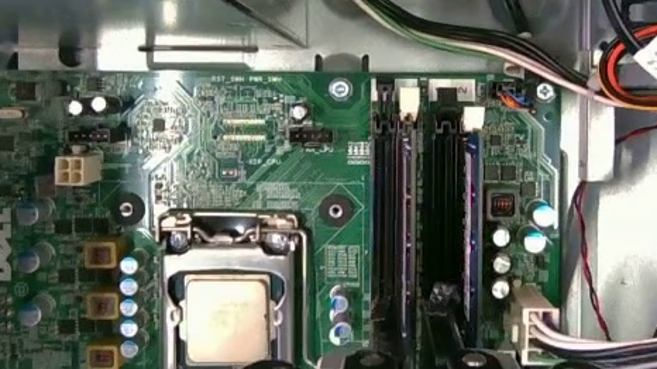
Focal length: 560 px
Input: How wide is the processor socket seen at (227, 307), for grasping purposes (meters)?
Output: 0.030 m
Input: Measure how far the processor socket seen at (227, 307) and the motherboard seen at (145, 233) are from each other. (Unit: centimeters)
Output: 4.0 cm
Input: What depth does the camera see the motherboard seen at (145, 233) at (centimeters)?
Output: 19.8 cm
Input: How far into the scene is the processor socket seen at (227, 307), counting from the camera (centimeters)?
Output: 19.4 cm
